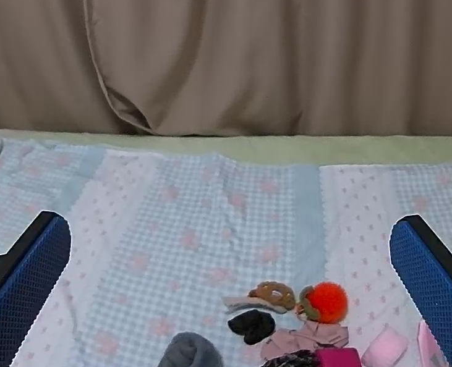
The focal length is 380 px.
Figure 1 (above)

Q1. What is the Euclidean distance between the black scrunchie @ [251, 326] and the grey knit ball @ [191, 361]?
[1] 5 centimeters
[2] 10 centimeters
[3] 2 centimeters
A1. [2]

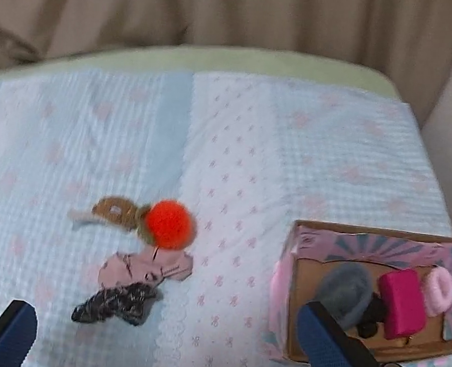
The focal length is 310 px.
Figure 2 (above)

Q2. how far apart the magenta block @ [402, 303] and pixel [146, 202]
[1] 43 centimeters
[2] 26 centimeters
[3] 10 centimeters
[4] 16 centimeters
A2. [1]

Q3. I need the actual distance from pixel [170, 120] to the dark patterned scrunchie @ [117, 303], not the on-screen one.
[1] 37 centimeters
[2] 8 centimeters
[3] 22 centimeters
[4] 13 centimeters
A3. [1]

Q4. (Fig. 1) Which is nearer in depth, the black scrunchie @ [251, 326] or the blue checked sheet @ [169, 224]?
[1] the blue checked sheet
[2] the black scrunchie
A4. [2]

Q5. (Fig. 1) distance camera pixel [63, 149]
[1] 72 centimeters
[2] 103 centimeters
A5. [2]

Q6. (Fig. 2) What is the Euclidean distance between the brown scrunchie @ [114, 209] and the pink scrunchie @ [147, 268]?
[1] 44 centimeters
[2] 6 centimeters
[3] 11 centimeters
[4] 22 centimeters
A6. [3]

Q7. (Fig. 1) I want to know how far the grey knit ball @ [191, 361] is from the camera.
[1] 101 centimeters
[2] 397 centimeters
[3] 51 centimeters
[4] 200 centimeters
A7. [3]

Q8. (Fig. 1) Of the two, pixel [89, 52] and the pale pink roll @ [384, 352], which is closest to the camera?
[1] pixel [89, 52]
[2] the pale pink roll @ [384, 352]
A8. [2]

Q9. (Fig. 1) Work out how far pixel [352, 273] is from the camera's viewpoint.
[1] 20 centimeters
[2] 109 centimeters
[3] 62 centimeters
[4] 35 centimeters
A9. [3]

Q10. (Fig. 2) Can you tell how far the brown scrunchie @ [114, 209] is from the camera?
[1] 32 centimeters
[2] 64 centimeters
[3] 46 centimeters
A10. [3]

